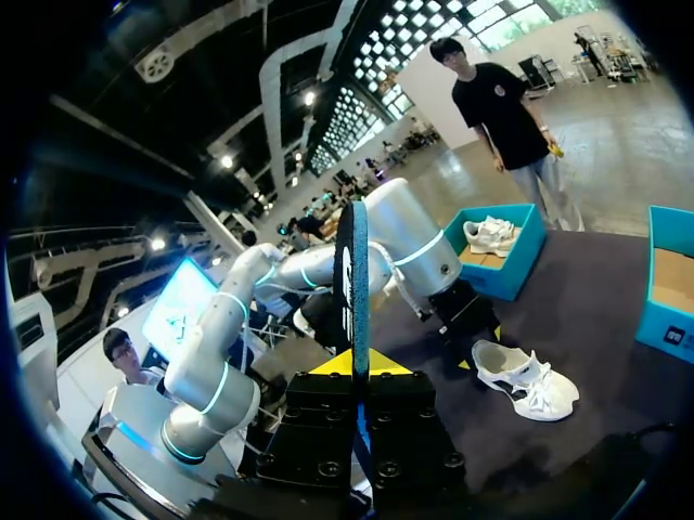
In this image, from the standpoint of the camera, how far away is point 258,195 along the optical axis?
22.894ft

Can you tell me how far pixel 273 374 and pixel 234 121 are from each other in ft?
20.080

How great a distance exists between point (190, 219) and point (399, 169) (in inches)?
276.10

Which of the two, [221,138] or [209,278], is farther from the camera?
[221,138]

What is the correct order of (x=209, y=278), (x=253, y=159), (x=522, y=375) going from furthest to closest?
(x=253, y=159) > (x=209, y=278) > (x=522, y=375)

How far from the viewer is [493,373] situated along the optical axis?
40.0 centimetres

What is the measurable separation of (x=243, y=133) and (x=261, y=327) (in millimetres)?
5434

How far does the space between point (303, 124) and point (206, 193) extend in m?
4.032

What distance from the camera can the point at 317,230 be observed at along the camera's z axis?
178.25 inches

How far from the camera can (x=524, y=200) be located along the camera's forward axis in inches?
77.96

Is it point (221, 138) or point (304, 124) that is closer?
point (221, 138)

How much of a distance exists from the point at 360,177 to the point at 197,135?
5274 millimetres

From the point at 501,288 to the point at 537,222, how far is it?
26.8 centimetres

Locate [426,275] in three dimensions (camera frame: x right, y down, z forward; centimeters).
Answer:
(10.0, 1.4, 34.3)

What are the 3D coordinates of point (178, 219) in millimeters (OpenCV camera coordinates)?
(-5700, -1460, 5277)

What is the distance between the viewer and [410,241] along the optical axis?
1.093 feet

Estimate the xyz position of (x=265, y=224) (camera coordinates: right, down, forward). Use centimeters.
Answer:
(-324.6, -139.3, 707.1)

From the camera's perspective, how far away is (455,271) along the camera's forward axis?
346mm

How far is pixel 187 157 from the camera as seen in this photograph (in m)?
4.093

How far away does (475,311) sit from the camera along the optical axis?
35.6 centimetres

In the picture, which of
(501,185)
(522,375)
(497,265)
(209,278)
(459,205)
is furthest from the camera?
(459,205)

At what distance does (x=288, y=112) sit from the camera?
5.757 m
